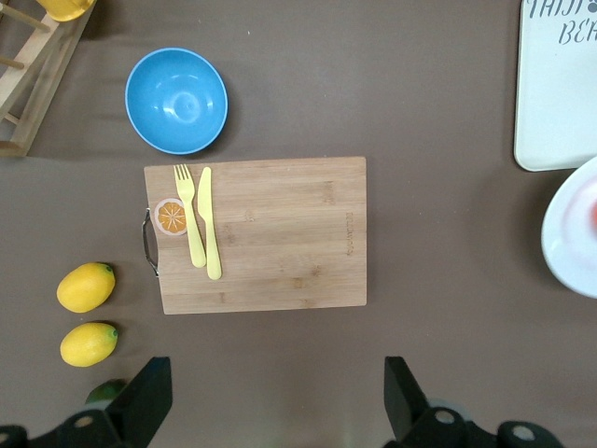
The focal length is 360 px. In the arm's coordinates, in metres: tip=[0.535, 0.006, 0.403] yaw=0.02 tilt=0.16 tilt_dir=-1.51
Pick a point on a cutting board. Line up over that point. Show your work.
Cutting board: at (291, 217)
Spot straight below the gripper: (292, 204)
Error right in the image ≈ -0.002 m
Error up in the image ≈ -0.019 m
Image right, in the arm's axes = (cos(yaw), sin(yaw)) = (cos(0.02), sin(0.02)) = (1.000, 0.020)
Image up, in the arm's axes = (-sin(yaw), cos(yaw)) = (-0.020, 1.000)
Move = error right × image right + error up × image up = -0.002 × (1.000, 0.020) + (-0.019) × (-0.020, 1.000) = (-0.002, -0.019) m
Goal = tip + move = (0.535, 0.006) + (-0.002, -0.019) = (0.533, -0.013) m
Distance to move = √((-0.002)² + (-0.019)²) = 0.019 m
Lined up already (within 0.02 m)? 0.019 < 0.02, so yes
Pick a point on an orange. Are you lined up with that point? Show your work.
Orange: at (171, 221)
Spot straight below the gripper: (292, 204)
Error right in the image ≈ -0.183 m
Error up in the image ≈ -0.020 m
Image right, in the arm's axes = (cos(yaw), sin(yaw)) = (cos(0.02), sin(0.02)) = (1.000, 0.020)
Image up, in the arm's axes = (-sin(yaw), cos(yaw)) = (-0.020, 1.000)
Move = error right × image right + error up × image up = -0.183 × (1.000, 0.020) + (-0.020) × (-0.020, 1.000) = (-0.183, -0.024) m
Goal = tip + move = (0.535, 0.006) + (-0.183, -0.024) = (0.352, -0.018) m
Distance to move = √((-0.183)² + (-0.024)²) = 0.185 m
Lined up (within 0.02 m)? 0.185 ≥ 0.02, so no
